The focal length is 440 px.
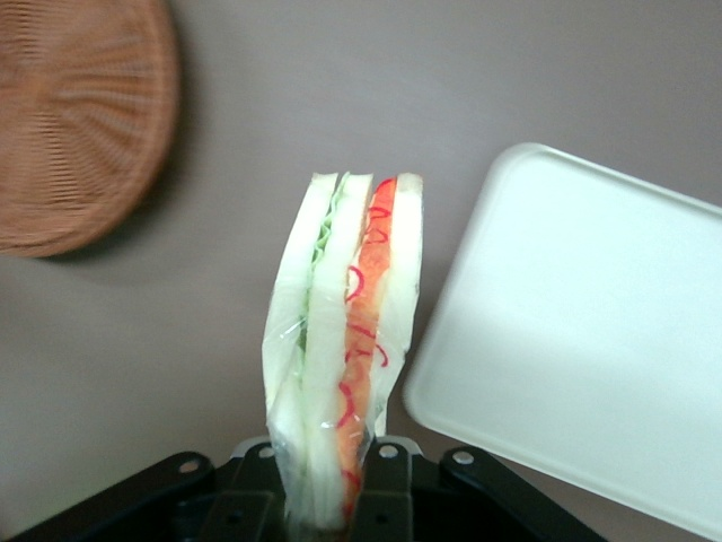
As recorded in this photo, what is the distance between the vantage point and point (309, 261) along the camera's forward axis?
0.147 meters

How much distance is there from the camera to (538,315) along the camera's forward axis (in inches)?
14.98

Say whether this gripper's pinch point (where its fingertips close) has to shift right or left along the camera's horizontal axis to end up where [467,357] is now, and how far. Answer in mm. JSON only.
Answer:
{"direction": "right", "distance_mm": 105}

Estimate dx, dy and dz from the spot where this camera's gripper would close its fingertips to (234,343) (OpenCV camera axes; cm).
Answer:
(-11.4, 1.2, 25.9)

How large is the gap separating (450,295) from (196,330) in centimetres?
24.5

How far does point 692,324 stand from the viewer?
367mm

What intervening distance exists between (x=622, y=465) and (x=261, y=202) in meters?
0.403

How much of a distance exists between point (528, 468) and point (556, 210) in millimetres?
238

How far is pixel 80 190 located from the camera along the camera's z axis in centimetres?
40.1

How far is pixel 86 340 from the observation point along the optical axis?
44.0 cm

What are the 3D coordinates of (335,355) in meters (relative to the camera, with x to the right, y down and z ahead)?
(-0.008, 0.023, 0.127)

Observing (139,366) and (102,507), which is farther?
(139,366)

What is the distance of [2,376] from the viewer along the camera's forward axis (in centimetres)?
45.8

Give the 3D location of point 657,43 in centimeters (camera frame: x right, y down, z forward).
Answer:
(23.0, -18.3, 34.2)

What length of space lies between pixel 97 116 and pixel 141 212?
0.294 feet

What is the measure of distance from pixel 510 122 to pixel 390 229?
0.259 m

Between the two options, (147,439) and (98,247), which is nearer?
(98,247)

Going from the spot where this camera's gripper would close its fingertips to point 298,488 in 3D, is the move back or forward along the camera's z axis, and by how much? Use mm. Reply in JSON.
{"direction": "back", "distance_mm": 49}

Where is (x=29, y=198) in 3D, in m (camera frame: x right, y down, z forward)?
(-0.315, -0.074, 0.409)

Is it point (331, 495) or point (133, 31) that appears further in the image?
point (133, 31)

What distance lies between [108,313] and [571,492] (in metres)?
0.477

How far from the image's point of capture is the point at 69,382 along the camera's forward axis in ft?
1.478

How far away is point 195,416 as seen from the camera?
44.0cm

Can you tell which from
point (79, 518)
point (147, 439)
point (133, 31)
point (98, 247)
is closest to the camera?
point (79, 518)

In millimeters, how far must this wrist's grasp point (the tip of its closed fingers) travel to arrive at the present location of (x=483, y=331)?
254

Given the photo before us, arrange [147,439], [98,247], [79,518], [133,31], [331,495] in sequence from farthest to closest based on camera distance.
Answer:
1. [147,439]
2. [98,247]
3. [133,31]
4. [331,495]
5. [79,518]

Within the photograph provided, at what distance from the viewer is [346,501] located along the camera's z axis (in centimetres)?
11.1
